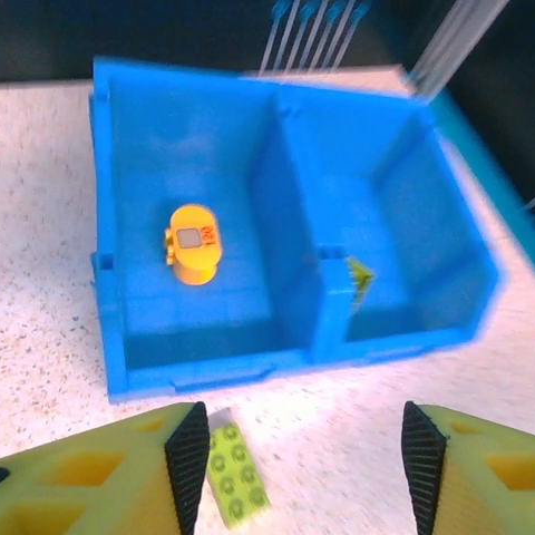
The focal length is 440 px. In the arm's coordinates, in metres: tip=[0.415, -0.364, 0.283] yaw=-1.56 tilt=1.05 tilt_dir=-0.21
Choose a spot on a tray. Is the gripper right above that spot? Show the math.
Tray: at (212, 371)
Going straight down, the gripper lands at: (177, 492)
Gap right in the picture ≈ 0.008 m
Gap up in the picture ≈ 0.073 m
Picture right, in the arm's axes = (cos(yaw), sin(yaw)) = (cos(-1.56), sin(-1.56)) = (0.011, -1.000)
Picture up, in the arm's axes = (-sin(yaw), cos(yaw)) = (1.000, 0.011)
Move = gap right · picture right + gap up · picture up = 0.008 · (0.011, -1.000) + 0.073 · (1.000, 0.011) = (0.073, -0.007) m
Target = tip + move = (0.415, -0.364) + (0.073, -0.007) = (0.488, -0.371) m
Length of the move = √(0.073² + (-0.007)²) = 0.073 m
Lined up (within 0.02 m)? 0.073 ≥ 0.02, so no
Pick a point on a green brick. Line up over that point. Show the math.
Green brick: at (235, 474)
Going straight down, the gripper lands at: (177, 492)
Gap right in the picture ≈ 0.037 m
Gap up in the picture ≈ 0.012 m
Picture right, in the arm's axes = (cos(yaw), sin(yaw)) = (cos(-1.56), sin(-1.56)) = (0.011, -1.000)
Picture up, in the arm's axes = (-sin(yaw), cos(yaw)) = (1.000, 0.011)
Move = gap right · picture right + gap up · picture up = 0.037 · (0.011, -1.000) + 0.012 · (1.000, 0.011) = (0.012, -0.037) m
Target = tip + move = (0.415, -0.364) + (0.012, -0.037) = (0.427, -0.401) m
Length of the move = √(0.012² + (-0.037)²) = 0.039 m
Lined up before the move (within 0.02 m)? 0.039 ≥ 0.02, so no
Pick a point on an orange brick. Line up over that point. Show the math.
Orange brick: at (194, 241)
Going straight down, the gripper lands at: (177, 492)
Gap right in the picture ≈ -0.018 m (measured in the arm's xy plane; from this camera angle, the point appears right of the landing spot)
Gap up in the picture ≈ 0.186 m
Picture right, in the arm's axes = (cos(yaw), sin(yaw)) = (cos(-1.56), sin(-1.56)) = (0.011, -1.000)
Picture up, in the arm's axes = (-sin(yaw), cos(yaw)) = (1.000, 0.011)
Move = gap right · picture right + gap up · picture up = -0.018 · (0.011, -1.000) + 0.186 · (1.000, 0.011) = (0.186, 0.020) m
Target = tip + move = (0.415, -0.364) + (0.186, 0.020) = (0.601, -0.344) m
Length of the move = √(0.186² + 0.020²) = 0.187 m
Lined up before the move (within 0.02 m)? 0.187 ≥ 0.02, so no
